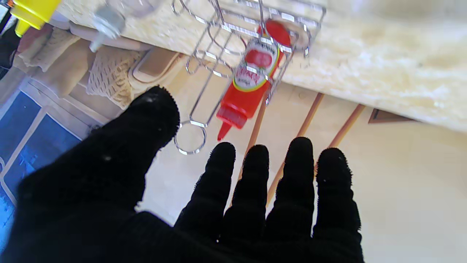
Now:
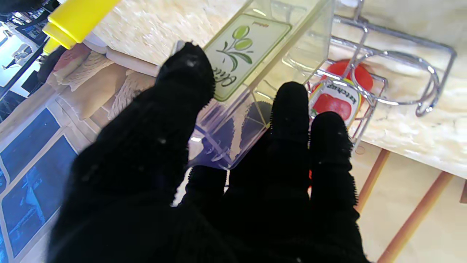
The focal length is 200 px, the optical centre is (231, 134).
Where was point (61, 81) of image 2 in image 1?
[29, 63]
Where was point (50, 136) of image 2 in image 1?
[34, 117]
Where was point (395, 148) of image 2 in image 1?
[323, 89]
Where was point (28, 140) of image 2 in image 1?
[12, 124]
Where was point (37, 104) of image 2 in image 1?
[10, 89]
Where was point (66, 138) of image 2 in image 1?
[50, 116]
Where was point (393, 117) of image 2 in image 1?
[313, 63]
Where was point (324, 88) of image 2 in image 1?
[253, 45]
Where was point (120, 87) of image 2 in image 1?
[92, 63]
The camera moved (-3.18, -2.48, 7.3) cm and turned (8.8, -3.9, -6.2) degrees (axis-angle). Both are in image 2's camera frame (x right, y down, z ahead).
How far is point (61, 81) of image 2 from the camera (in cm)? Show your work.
In image 1: (29, 63)
Lens distortion: small
With the camera's turn undone = (29, 63) rotated by (-8.8, 3.9, 6.2) degrees = (69, 81)
Disparity in x = 69 - 61 = 8 px, too small to triangulate
Depth by eye ≈ 74.3 cm
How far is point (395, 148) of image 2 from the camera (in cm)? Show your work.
In image 1: (323, 89)
Lens distortion: small
With the camera's turn undone = (323, 89) rotated by (-8.8, 3.9, 6.2) degrees = (341, 130)
Disparity in x = 341 - 395 = -54 px
Pixels from centre = 341 - 231 = 110 px
Depth = (focal length * move right - pixels from centre * move ahead) / disparity = (200 * (-3.18) - 110 * 7.3) / (-54) = (-636 - 803) / (-54) = -1439 / (-54) = 26.6 cm
